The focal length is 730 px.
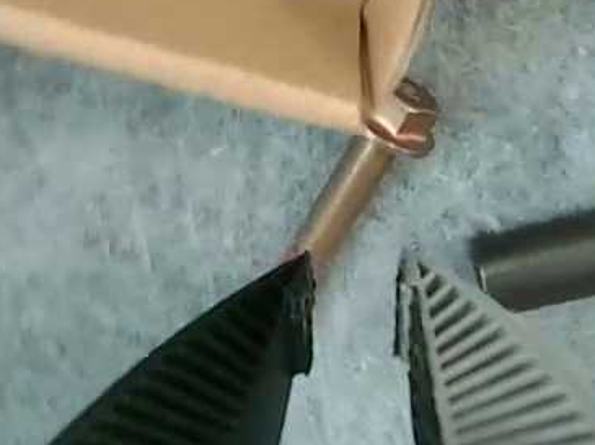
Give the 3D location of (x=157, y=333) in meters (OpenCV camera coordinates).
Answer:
(-0.035, 0.028, 0.194)

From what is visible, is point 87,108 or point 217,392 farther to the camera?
point 87,108

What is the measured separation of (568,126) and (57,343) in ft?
0.45

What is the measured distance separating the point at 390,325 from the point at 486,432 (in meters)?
0.10

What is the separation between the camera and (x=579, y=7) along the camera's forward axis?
14.5 cm

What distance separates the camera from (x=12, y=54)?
163mm

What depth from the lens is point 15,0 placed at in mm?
105

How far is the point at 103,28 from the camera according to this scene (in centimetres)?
10.5

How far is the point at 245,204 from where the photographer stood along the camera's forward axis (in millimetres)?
174

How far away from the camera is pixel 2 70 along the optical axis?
0.540ft

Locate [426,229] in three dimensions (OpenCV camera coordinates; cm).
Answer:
(3.0, 0.2, 17.3)

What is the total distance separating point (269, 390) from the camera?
11.0 cm

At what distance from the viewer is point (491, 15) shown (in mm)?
148

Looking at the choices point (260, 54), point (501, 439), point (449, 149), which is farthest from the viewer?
point (449, 149)

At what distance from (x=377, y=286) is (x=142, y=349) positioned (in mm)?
63

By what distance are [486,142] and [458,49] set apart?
0.074 feet

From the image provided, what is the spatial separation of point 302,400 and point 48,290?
0.07 meters

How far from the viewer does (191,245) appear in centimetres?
18.1

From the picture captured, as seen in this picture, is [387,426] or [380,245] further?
[387,426]

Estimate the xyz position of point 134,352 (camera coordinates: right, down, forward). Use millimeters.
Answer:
(-42, 33, 198)

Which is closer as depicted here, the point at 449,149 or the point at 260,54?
the point at 260,54

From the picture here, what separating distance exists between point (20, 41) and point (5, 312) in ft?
0.35

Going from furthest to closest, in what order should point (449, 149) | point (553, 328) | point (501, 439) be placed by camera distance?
point (553, 328) → point (449, 149) → point (501, 439)
